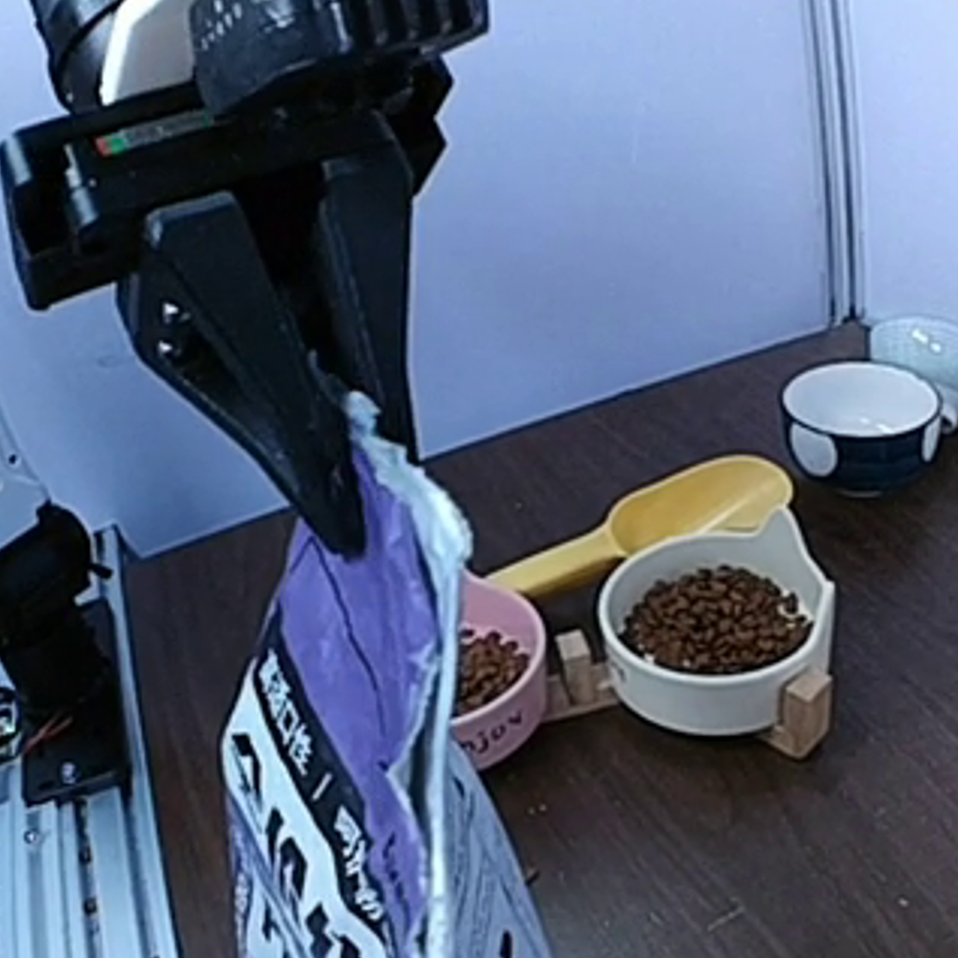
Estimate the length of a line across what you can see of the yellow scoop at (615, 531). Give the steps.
Physical span ≈ 18.7 cm
Edges: (507, 566), (788, 477)
Span in the image = sqrt((788 - 507)^2 + (566 - 477)^2) = 295 px
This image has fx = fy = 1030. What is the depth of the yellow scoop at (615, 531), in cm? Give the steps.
Depth = focal length * physical span / span in the image = 1030 * 18.7 / 295 = 65.3 cm
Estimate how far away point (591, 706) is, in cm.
55.4
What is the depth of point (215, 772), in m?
0.576
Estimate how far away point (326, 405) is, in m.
0.211
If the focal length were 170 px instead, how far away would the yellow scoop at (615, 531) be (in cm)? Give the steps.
Depth = focal length * physical span / span in the image = 170 * 18.7 / 295 = 10.8 cm
